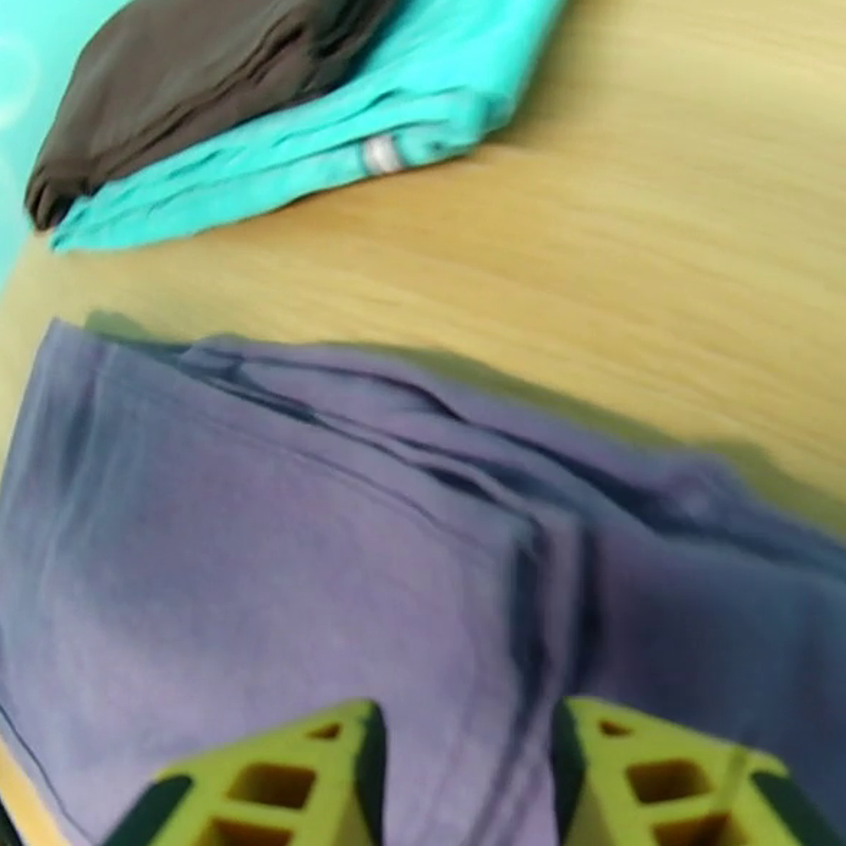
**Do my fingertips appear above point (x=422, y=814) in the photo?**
Yes.

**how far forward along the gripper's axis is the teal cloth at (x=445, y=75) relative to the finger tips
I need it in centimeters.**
Approximately 15.1 centimeters.

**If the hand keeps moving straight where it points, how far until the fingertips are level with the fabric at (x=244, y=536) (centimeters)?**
The fabric at (x=244, y=536) is 9.2 centimeters ahead.

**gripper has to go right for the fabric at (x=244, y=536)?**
no

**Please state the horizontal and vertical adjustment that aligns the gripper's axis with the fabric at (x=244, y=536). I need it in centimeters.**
The gripper should go 7.6 centimeters to the left and 3.4 centimeters down.

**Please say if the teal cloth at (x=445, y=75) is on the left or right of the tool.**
From what I can see, left.

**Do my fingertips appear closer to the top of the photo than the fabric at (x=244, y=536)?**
No.

